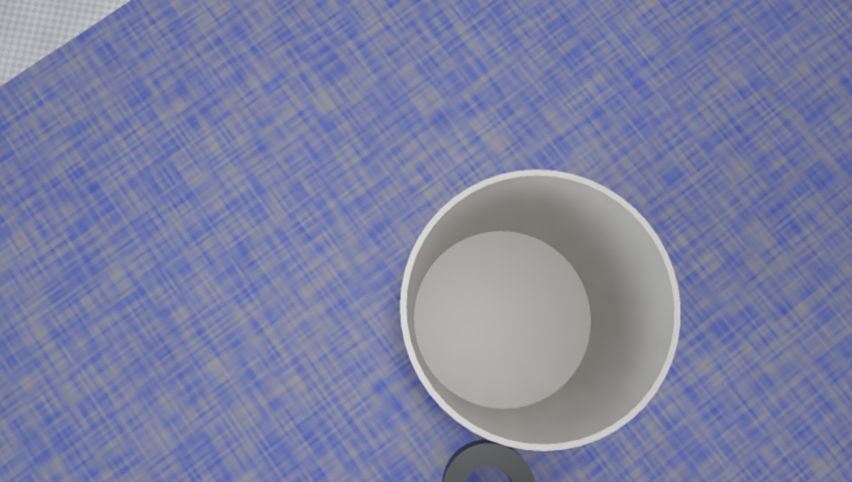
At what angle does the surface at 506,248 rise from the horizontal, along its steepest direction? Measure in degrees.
0°
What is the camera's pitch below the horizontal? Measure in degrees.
82°
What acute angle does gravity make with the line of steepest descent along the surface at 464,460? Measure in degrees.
89°
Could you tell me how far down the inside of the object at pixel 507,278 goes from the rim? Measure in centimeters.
15.7 centimeters
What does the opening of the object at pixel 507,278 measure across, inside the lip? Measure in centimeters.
12.1 centimeters
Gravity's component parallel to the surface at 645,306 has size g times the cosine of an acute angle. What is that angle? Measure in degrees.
0°
